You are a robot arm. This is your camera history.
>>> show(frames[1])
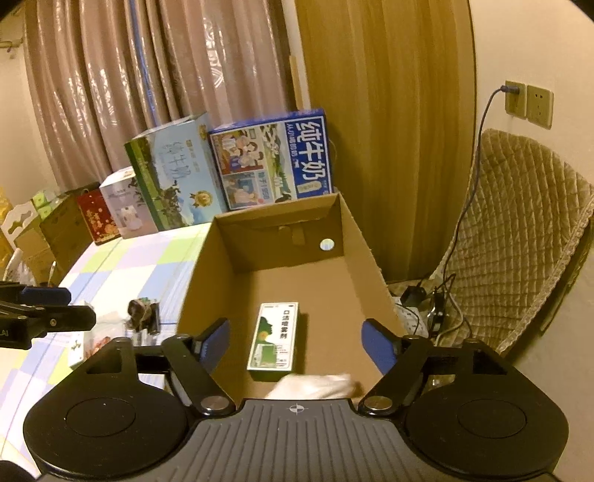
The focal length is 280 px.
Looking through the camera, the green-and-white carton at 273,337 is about 14 in away.
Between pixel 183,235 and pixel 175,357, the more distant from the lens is pixel 183,235.
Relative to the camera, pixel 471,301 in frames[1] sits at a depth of 28 in.
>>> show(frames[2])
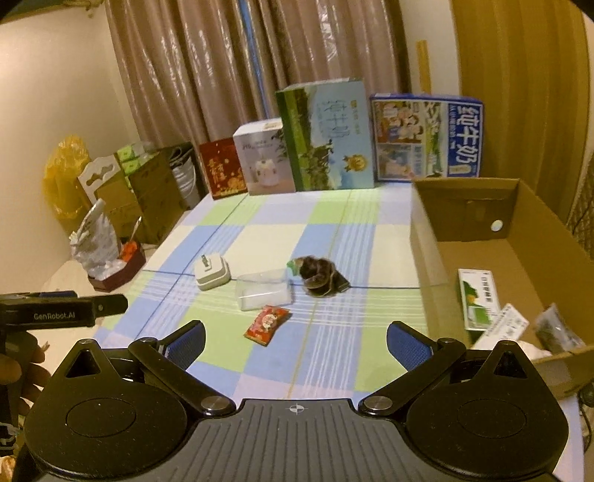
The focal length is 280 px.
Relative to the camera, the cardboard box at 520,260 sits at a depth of 15 in.
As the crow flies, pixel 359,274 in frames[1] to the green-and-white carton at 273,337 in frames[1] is 6 in.
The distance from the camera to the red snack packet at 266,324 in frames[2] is 15 in.
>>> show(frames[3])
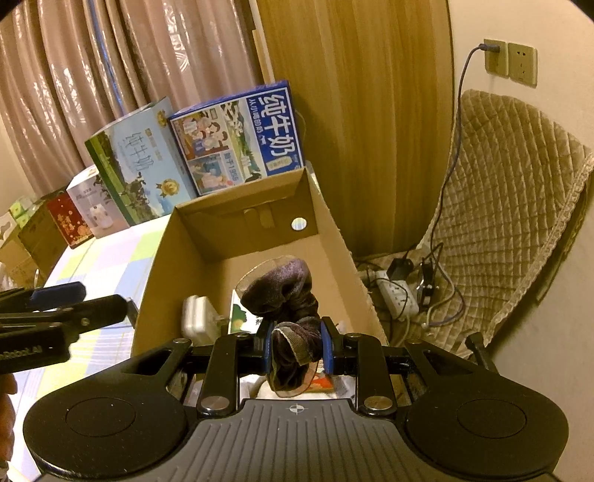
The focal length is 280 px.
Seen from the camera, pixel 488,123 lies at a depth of 19 in.
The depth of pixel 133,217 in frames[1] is 27 in.
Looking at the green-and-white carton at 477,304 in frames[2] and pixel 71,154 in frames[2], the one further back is pixel 71,154 in frames[2].
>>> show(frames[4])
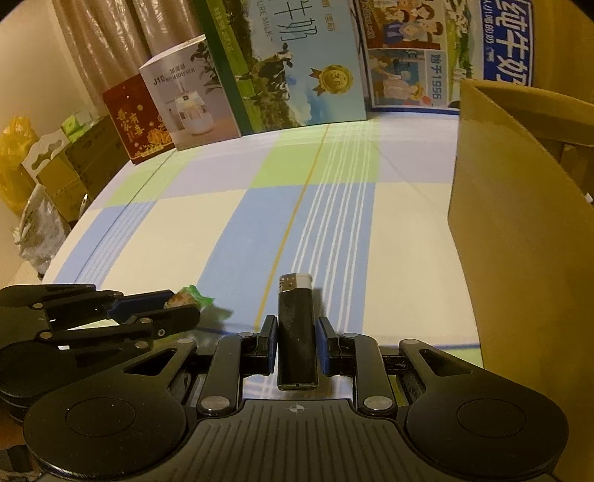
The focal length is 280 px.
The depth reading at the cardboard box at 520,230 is 4 in.
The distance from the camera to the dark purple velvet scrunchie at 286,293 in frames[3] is 5 in.
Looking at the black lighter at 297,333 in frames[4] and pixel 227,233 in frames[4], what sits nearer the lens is the black lighter at 297,333 in frames[4].
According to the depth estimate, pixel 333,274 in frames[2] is 17 in from the camera.
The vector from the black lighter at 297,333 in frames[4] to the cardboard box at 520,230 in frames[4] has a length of 5 in.
